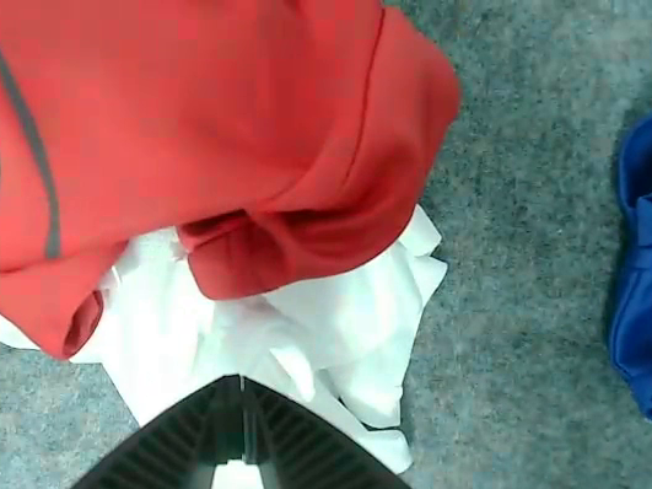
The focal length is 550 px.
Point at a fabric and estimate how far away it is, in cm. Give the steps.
Position in the image: (640, 322)
Edge pixels: (639, 124), (639, 407)
Size in pixels = 407 - 124 = 283 px
Real size ≈ 10.7 cm
Depth = focal length * real size / size in pixels = 550 * 10.7 / 283 = 20.8 cm
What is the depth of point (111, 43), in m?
0.114
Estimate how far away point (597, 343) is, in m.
0.227
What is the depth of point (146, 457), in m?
0.100
